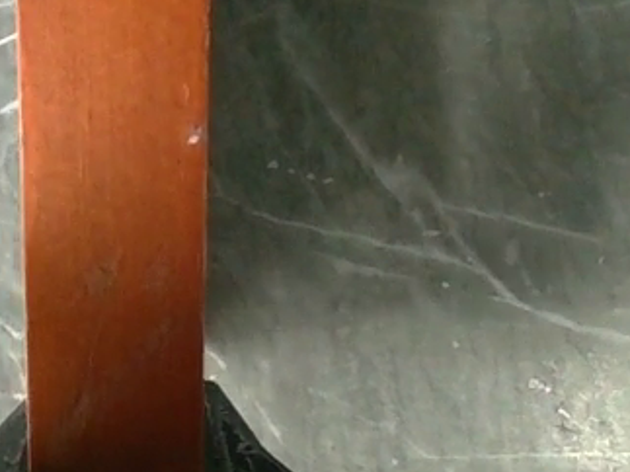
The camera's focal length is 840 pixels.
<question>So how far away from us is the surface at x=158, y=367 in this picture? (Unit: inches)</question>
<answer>roughly 4.0 in</answer>
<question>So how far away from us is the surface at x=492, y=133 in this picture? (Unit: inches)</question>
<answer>roughly 12.5 in</answer>
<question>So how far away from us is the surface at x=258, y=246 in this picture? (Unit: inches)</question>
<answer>roughly 15.3 in</answer>
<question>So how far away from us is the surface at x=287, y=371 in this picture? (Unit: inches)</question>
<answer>roughly 15.1 in</answer>
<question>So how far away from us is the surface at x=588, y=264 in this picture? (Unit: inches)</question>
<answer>roughly 11.9 in</answer>
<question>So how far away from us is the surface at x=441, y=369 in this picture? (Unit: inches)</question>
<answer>roughly 13.3 in</answer>
